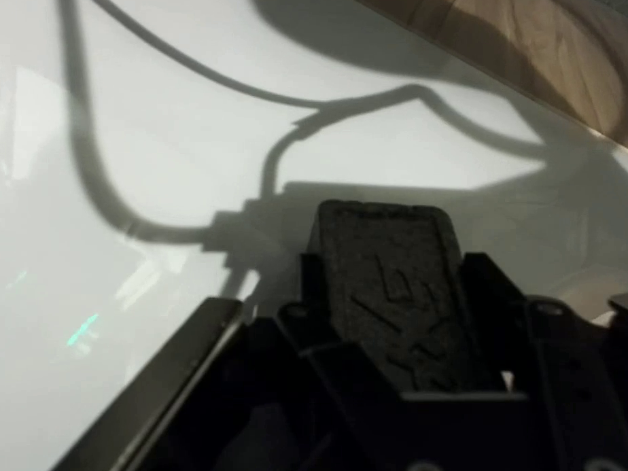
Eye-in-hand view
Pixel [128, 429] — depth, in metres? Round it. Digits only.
0.08

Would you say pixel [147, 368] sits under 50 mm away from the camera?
No.

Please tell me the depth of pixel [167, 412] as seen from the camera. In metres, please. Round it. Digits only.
0.09

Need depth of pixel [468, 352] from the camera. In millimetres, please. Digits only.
141

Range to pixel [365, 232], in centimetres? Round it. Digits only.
17

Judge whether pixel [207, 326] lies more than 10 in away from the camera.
No.

